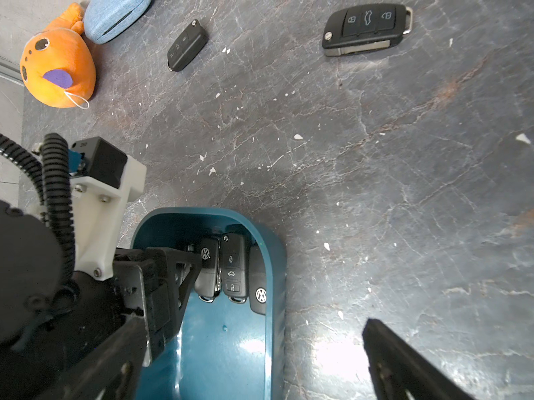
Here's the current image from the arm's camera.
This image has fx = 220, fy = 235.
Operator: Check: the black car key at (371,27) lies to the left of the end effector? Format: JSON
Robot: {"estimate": false}
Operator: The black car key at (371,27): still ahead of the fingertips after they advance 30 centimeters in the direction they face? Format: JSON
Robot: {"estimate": false}
